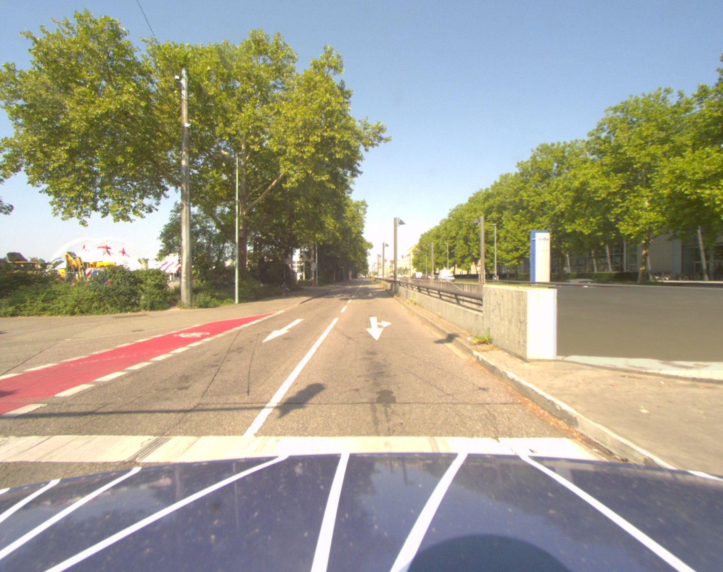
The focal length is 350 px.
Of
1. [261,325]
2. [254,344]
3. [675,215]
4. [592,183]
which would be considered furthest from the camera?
[592,183]

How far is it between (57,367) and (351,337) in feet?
21.5

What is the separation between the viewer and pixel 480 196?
72.8 m

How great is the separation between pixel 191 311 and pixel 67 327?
485 centimetres

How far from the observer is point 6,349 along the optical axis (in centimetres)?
896

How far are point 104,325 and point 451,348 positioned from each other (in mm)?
12513

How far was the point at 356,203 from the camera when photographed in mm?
53466

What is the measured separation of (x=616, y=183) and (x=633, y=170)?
6.78ft

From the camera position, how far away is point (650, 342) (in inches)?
177

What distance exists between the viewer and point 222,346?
880cm

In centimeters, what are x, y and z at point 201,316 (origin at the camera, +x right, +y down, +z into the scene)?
(-709, 133, 1494)

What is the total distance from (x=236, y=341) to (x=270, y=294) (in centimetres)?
1632

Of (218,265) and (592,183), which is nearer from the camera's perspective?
(218,265)

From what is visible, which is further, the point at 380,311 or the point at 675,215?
the point at 675,215

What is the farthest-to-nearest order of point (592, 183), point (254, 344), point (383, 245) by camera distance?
point (383, 245), point (592, 183), point (254, 344)

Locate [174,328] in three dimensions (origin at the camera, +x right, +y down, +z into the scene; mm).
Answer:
(-6717, 1528, 12099)

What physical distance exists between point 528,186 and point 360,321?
37531 millimetres

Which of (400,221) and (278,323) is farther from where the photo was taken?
(400,221)

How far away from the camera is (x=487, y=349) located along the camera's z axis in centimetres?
658

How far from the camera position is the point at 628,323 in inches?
183

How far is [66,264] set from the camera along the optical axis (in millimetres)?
32557

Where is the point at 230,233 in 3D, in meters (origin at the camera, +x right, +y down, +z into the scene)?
(-8.27, -3.27, 21.20)

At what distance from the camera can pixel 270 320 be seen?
14.3 metres
